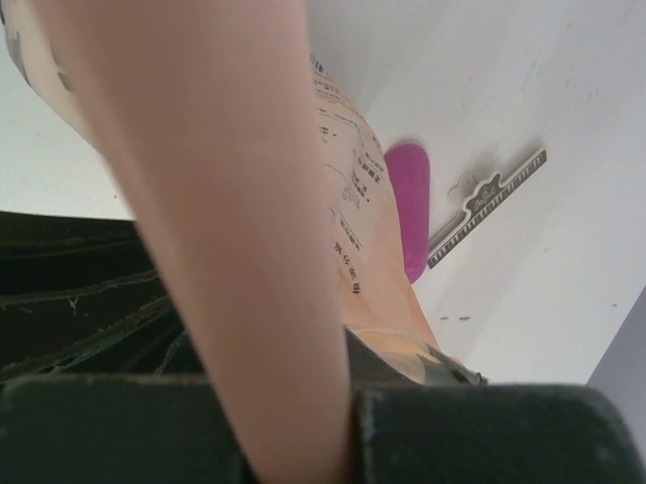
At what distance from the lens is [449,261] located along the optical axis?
40.1cm

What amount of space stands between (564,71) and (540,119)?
0.045 meters

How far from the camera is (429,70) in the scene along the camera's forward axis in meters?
0.338

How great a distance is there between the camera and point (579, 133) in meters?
0.408

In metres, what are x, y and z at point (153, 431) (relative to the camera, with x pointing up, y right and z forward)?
(-0.014, -0.012, 0.031)

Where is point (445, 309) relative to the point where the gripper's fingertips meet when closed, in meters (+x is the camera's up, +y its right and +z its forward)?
(-0.047, 0.122, 0.267)

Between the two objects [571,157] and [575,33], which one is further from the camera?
[571,157]

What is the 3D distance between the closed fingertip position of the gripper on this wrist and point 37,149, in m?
0.221

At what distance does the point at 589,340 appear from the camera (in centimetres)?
50.4

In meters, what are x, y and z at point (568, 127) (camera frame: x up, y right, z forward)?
(0.105, 0.224, 0.401)

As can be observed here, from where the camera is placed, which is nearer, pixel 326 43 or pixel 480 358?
pixel 326 43

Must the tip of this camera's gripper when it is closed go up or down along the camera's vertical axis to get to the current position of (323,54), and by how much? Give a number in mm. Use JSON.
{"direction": "up", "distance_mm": 150}

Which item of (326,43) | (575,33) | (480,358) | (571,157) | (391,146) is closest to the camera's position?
(326,43)

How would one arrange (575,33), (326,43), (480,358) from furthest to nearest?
(480,358)
(575,33)
(326,43)

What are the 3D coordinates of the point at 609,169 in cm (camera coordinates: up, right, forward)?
(7.1, 28.2, 43.3)

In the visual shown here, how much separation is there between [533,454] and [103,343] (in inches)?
3.11

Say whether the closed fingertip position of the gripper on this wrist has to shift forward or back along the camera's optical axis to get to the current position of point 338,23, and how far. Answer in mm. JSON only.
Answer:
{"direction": "forward", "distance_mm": 155}

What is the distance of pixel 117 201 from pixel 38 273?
22.2cm

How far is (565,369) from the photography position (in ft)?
1.659

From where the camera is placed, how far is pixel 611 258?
0.474 meters

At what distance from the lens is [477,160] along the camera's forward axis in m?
0.378

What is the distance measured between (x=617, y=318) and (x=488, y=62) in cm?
34.9

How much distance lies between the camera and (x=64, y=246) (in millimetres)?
96

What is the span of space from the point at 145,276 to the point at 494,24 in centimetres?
35.2

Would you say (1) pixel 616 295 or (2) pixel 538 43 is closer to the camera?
(2) pixel 538 43

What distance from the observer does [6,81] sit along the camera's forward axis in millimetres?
250
